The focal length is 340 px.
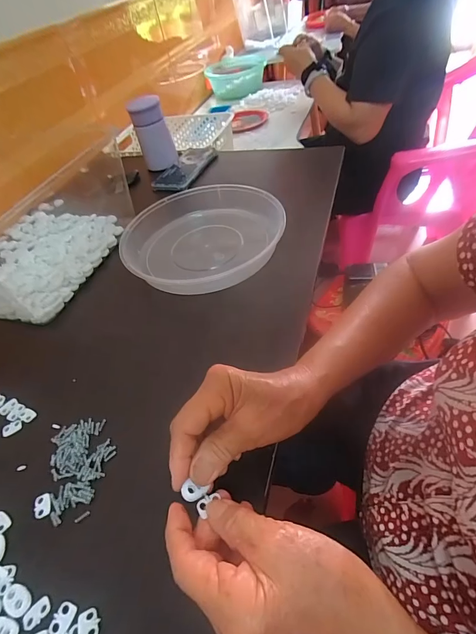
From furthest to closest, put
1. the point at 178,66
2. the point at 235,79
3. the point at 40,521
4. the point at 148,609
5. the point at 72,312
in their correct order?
the point at 178,66 → the point at 235,79 → the point at 72,312 → the point at 40,521 → the point at 148,609

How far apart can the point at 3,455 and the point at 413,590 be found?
1.265 feet

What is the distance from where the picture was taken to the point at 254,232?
1.722ft

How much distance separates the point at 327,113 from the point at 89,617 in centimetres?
111.6

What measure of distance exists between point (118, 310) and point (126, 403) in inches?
5.40

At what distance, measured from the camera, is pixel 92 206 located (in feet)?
2.361

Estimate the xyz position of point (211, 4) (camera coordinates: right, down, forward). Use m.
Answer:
(-0.123, -1.469, 1.610)

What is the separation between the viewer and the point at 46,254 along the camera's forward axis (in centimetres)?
55.8

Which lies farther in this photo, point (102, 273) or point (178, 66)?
point (178, 66)

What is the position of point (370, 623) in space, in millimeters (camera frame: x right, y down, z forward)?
(68, 158, 177)

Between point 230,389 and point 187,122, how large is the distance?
94.1 centimetres

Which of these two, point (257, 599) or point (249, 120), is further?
point (249, 120)

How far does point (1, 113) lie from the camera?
65.0 cm

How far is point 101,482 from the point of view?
30.2 cm

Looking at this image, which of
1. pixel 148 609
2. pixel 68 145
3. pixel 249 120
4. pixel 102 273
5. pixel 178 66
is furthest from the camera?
pixel 178 66

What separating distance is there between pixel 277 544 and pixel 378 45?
1.077 meters

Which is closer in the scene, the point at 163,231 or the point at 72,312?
the point at 72,312

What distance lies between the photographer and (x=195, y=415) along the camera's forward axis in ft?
0.769

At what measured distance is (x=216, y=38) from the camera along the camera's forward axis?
189.9 cm

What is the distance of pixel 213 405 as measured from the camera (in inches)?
9.24

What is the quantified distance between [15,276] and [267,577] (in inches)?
20.82

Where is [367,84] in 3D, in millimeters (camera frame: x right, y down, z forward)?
(352, -635, 932)

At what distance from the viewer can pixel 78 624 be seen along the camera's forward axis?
0.234 m
